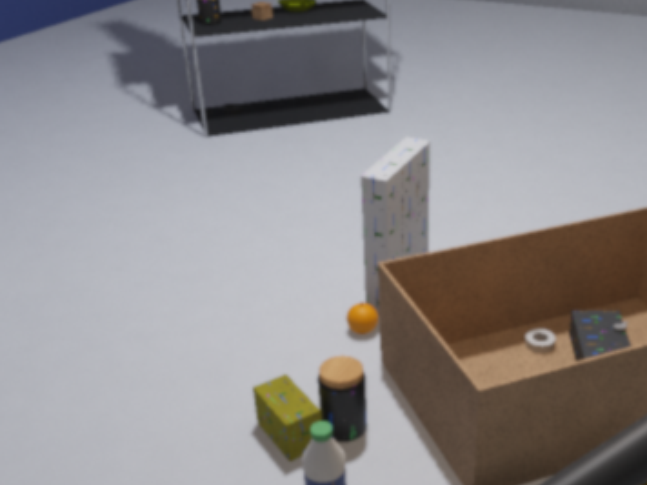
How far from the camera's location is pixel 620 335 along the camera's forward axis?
4.988 feet

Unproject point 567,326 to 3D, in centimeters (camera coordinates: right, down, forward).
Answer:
(50.2, 17.1, 165.8)

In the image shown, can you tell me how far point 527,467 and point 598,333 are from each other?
379mm

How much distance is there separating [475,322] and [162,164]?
124.3 cm

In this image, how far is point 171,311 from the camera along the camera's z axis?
5.905 feet

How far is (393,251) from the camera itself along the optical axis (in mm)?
1677

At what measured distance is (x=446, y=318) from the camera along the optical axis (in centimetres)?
159.6

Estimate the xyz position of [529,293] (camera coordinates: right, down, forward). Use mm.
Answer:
(415, 102, 1635)

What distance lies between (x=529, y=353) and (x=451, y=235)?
518 millimetres

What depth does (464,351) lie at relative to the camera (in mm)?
1603

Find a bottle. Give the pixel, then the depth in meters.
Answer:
(326,482), 1.167 meters

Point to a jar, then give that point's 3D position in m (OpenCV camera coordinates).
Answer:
[344, 396], at (0.034, 0.253, 1.344)

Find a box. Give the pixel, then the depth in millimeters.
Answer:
(286, 415), 1349 millimeters

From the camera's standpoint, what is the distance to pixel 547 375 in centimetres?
118.6

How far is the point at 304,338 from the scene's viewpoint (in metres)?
1.680

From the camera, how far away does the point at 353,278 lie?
1879mm
